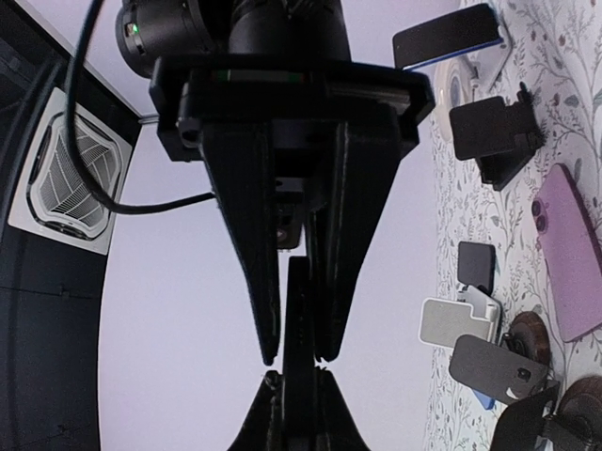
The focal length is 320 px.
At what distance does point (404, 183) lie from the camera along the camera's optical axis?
0.78m

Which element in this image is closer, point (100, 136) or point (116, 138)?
point (100, 136)

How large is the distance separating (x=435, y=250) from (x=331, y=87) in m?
0.72

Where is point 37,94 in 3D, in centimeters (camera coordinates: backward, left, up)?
(-165.8, 188.4, 91.5)

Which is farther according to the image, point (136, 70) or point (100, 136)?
point (100, 136)

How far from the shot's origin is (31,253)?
176.1cm

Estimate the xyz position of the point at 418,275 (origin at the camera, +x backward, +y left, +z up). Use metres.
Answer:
(-0.718, -0.284, -0.130)

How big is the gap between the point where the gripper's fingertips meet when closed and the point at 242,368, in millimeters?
734

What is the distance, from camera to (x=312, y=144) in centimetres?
10.3

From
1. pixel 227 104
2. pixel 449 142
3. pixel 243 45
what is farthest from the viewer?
pixel 449 142

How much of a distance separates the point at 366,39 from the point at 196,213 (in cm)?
63.5

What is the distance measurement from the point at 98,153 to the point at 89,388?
203.6 cm

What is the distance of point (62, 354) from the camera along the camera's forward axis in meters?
1.94

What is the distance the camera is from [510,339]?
0.27m

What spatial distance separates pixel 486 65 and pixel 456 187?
0.27 meters

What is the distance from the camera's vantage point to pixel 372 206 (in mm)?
95

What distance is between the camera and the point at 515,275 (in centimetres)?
30.8

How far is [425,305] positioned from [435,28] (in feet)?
1.17

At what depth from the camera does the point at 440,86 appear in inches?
23.04

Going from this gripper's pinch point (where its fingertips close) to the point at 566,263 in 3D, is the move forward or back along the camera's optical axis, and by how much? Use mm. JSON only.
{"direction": "forward", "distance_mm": 106}

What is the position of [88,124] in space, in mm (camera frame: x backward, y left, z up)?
(-2110, 1670, 772)

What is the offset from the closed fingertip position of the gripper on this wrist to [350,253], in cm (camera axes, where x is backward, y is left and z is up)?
(-0.3, -1.6, 4.2)

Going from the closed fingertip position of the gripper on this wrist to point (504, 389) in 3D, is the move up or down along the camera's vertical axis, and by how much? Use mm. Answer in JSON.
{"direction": "down", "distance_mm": 113}

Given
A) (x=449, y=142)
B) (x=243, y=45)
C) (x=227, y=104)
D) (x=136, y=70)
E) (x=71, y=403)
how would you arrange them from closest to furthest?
1. (x=227, y=104)
2. (x=243, y=45)
3. (x=136, y=70)
4. (x=449, y=142)
5. (x=71, y=403)

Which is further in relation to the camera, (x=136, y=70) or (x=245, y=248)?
(x=136, y=70)

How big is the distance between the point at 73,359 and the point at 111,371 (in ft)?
6.25

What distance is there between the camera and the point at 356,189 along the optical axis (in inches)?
3.65
